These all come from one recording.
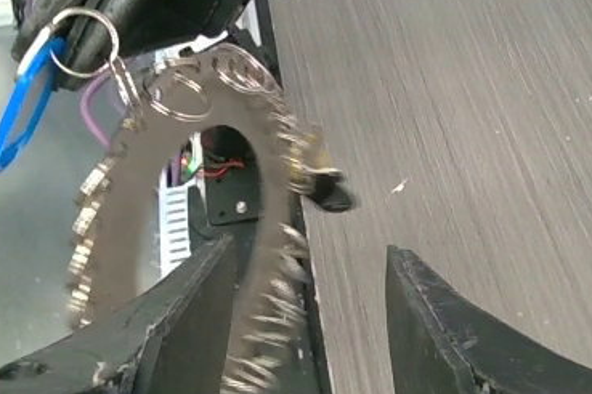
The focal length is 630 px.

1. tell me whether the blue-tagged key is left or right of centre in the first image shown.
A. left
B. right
A.
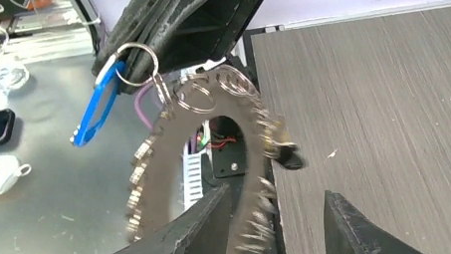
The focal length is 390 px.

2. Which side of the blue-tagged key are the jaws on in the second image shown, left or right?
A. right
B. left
A.
